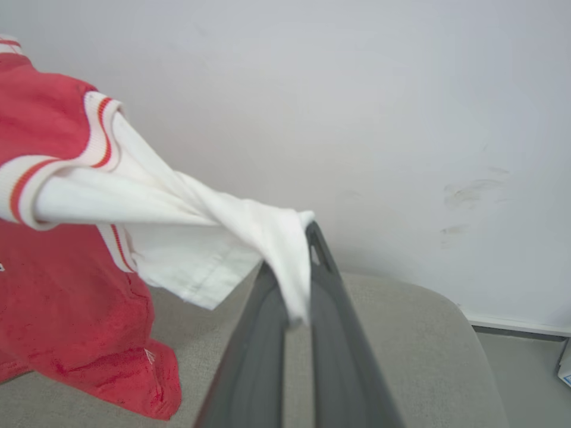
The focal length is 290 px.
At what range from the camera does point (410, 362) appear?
1.200 ft

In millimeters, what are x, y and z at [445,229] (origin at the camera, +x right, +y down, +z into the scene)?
(294, 28, 521)

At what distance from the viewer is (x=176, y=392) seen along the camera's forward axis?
308 mm

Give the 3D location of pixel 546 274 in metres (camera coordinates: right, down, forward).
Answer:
(0.552, 0.128, 0.576)

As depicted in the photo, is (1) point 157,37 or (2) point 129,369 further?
(1) point 157,37

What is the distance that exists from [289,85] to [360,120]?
0.11 metres

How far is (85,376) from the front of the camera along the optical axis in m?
0.26

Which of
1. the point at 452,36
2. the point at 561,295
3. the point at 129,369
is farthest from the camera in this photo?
the point at 561,295

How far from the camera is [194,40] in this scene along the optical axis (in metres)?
0.36

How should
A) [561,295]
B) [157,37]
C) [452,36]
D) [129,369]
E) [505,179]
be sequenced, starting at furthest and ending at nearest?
1. [561,295]
2. [505,179]
3. [157,37]
4. [452,36]
5. [129,369]

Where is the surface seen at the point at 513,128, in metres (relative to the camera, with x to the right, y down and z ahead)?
(0.320, -0.121, 0.386)

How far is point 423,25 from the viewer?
32.0cm

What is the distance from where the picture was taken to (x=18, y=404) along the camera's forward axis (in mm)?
287

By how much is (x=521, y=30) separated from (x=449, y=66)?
0.08 metres

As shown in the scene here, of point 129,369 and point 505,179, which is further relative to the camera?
point 505,179

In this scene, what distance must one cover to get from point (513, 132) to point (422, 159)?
12.7 centimetres

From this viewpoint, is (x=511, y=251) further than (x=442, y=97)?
Yes

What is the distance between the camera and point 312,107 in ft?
1.30

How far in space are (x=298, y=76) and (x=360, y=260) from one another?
384 millimetres

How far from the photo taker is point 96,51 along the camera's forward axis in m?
0.38

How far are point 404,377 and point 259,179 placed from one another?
0.35 metres

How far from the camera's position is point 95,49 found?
14.70 inches

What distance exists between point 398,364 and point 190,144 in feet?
1.41
